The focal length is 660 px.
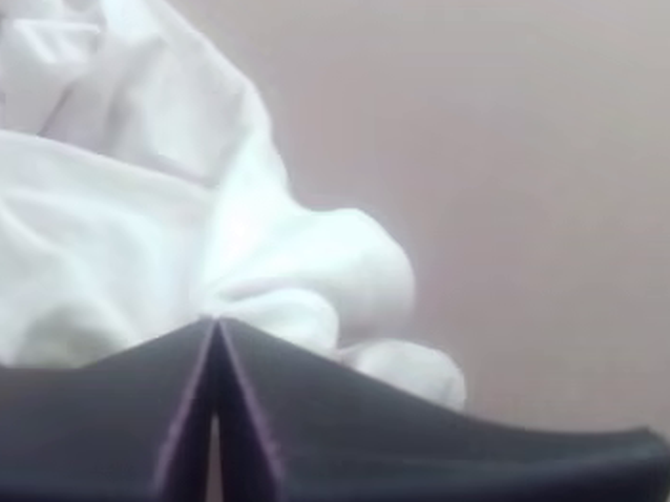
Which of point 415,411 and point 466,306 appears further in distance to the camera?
point 466,306

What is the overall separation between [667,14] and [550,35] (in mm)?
73

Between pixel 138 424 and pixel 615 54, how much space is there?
0.341 meters

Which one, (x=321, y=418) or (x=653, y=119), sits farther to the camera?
(x=653, y=119)

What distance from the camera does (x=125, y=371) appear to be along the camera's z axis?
73mm

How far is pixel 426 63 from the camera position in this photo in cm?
34.7

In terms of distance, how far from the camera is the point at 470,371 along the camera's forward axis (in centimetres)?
31.9

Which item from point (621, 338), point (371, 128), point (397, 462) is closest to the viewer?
point (397, 462)

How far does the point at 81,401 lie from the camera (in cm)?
6.1

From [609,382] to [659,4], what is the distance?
205 millimetres

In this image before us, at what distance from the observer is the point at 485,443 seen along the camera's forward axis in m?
0.054

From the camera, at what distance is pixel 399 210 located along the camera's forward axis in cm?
33.9

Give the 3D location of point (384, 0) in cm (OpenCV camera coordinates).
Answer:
(3.2, -14.2, 35.8)

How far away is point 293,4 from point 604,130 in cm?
19.4

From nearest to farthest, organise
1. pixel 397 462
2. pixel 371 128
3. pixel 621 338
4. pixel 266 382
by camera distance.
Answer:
pixel 397 462, pixel 266 382, pixel 621 338, pixel 371 128

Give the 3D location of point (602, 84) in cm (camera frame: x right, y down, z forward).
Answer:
(14.6, -8.3, 32.4)

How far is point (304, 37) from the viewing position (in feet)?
1.198

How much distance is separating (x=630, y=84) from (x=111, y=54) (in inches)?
11.00

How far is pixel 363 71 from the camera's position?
354mm

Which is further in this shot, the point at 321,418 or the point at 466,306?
the point at 466,306

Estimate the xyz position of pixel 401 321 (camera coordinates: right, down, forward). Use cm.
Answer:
(3.3, 3.4, 31.8)

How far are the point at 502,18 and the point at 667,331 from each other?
0.620 feet

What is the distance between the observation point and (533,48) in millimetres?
335
